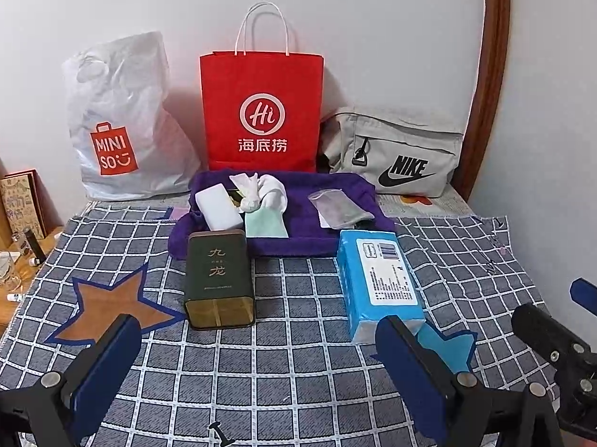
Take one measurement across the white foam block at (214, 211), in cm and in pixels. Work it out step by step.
Actual size ≈ 5.1 cm
Edge pixels: (204, 217), (233, 203)
Size in pixels = √((233 − 204)² + (217 − 203)²) = 32 px
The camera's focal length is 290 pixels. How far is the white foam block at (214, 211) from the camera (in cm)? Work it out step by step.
Depth = focal length × actual size ÷ size in pixels = 290 × 5.1 ÷ 32 = 46.2 cm
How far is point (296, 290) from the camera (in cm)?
40.1
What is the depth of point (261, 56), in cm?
45.3
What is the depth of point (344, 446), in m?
0.23
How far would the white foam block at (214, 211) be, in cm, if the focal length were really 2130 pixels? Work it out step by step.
Depth = focal length × actual size ÷ size in pixels = 2130 × 5.1 ÷ 32 = 339.5 cm
